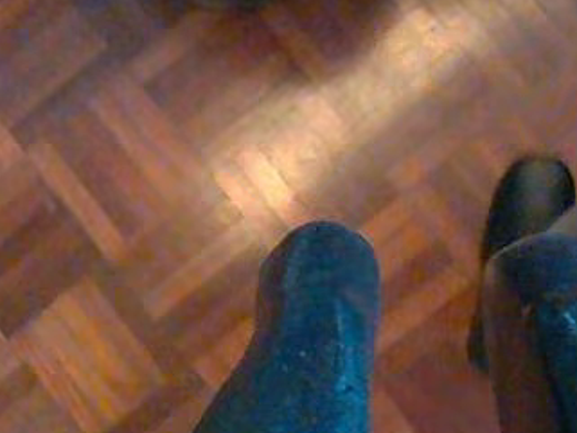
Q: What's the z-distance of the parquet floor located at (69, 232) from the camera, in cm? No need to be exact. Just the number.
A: 70
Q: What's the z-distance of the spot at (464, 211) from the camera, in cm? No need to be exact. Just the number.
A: 62
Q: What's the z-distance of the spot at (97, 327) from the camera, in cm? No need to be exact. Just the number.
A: 70
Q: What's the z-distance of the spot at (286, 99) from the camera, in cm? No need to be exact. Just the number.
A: 65
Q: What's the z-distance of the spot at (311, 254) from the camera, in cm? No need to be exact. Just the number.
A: 9
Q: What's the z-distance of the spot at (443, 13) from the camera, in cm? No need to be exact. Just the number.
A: 62
